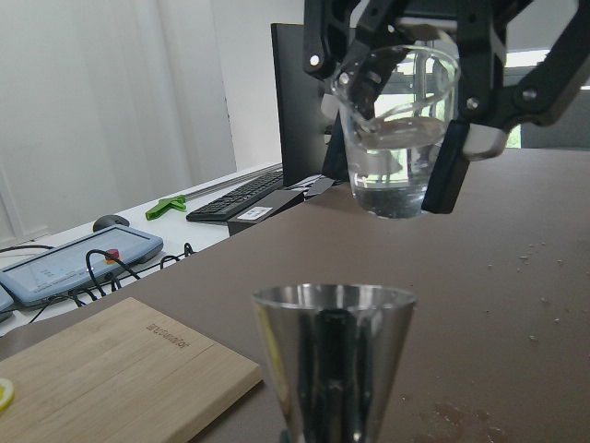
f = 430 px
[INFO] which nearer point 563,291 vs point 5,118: Point 563,291.
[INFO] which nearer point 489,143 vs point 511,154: Point 489,143.
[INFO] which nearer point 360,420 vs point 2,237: Point 360,420.
